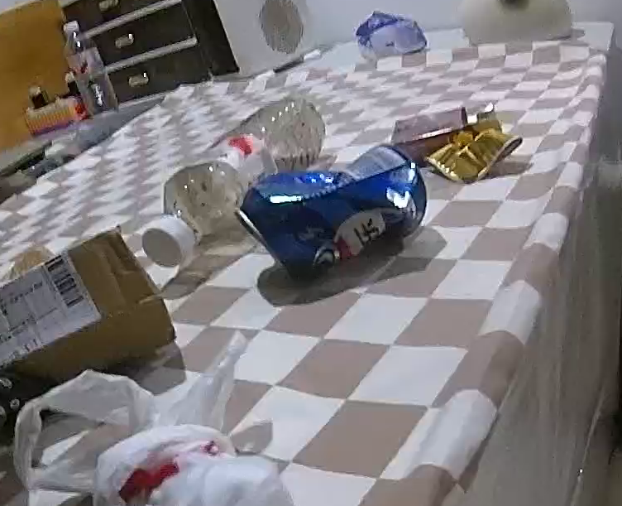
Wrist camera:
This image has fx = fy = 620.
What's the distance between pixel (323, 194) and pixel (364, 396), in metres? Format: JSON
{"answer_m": 0.132}
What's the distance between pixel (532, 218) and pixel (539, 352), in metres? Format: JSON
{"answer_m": 0.108}
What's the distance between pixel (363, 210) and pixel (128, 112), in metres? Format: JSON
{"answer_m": 1.017}
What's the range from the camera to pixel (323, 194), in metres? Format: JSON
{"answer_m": 0.355}
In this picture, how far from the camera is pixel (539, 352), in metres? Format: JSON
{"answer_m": 0.294}
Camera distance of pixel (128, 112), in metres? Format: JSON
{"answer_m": 1.246}
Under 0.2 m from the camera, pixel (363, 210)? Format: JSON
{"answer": false}
